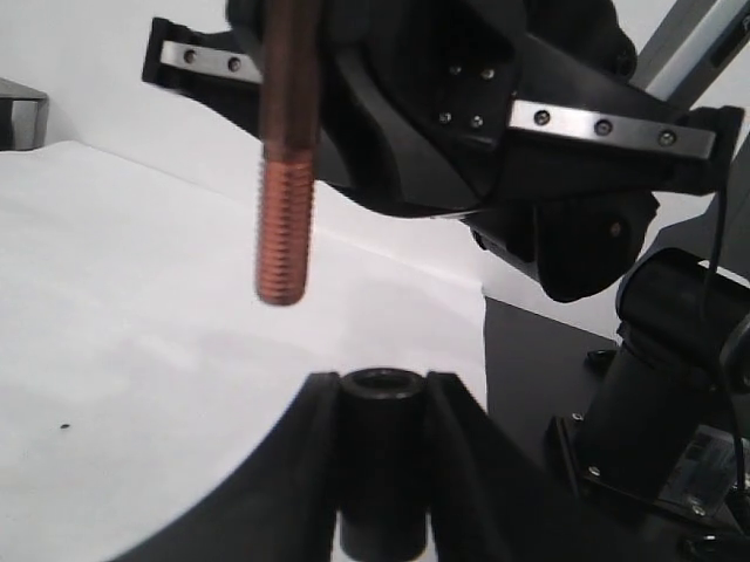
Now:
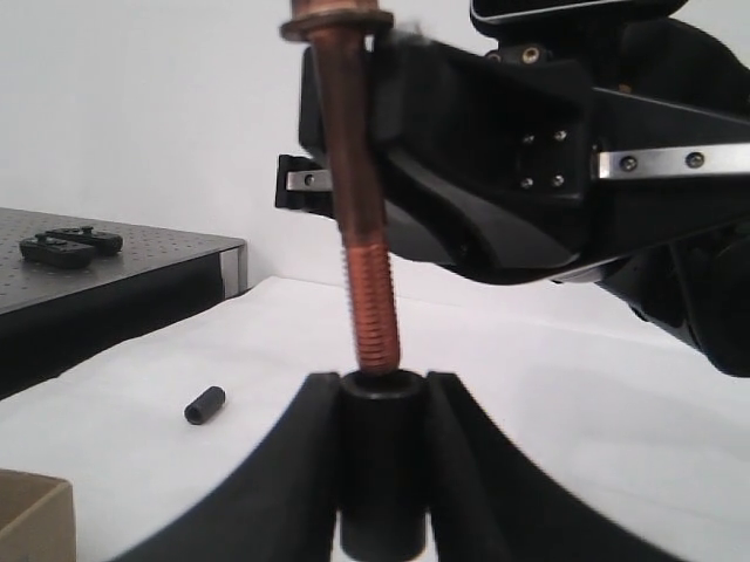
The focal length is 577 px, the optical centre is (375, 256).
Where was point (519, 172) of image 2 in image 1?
moved
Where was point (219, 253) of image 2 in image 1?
[11, 101]
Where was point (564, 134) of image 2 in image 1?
moved
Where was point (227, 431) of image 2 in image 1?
out of view
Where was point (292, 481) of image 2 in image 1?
on the gripper
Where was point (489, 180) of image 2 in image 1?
moved
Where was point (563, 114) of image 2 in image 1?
moved
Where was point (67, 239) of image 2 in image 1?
out of view
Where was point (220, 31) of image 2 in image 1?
out of view
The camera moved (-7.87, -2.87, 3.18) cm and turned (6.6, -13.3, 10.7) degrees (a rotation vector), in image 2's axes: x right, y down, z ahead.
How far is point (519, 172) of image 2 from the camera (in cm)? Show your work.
In image 1: it moved, so can't triangulate
Depth: about 14.5 cm
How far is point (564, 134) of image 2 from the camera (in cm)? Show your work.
In image 1: it moved, so can't triangulate
Depth: about 14.1 cm
